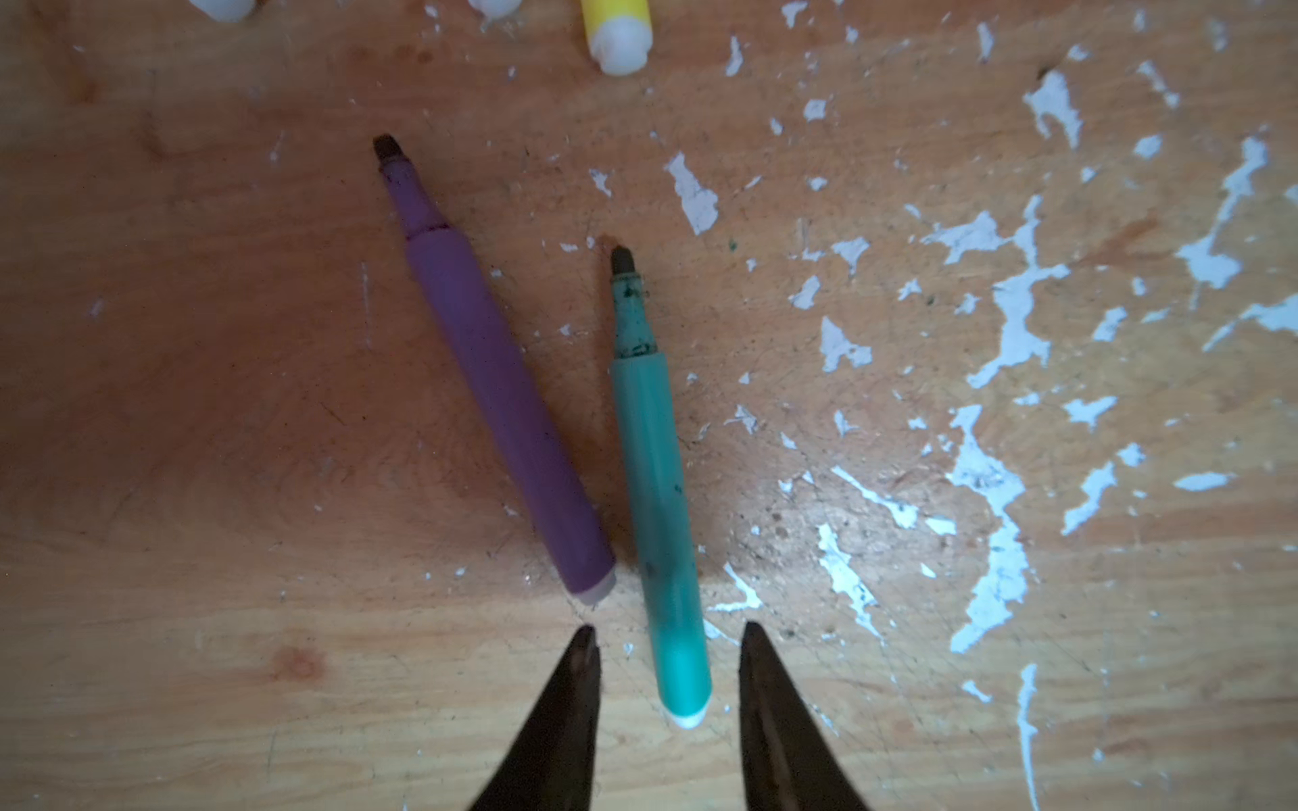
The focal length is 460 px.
Q: Put a dot at the midpoint of the purple marker pen at 439,255 and the teal-green marker pen at 642,386: is the teal-green marker pen at 642,386 to the dot's right or left?
A: right
Q: In standard image coordinates, where y grows downward, which of the yellow marker pen at 619,29 or the purple marker pen at 439,255 has the smaller y value?
A: the yellow marker pen
Q: Counting sideways only, which of the teal-green marker pen at 642,386 or the purple marker pen at 439,255 sits farther from the left side of the frame?
A: the teal-green marker pen
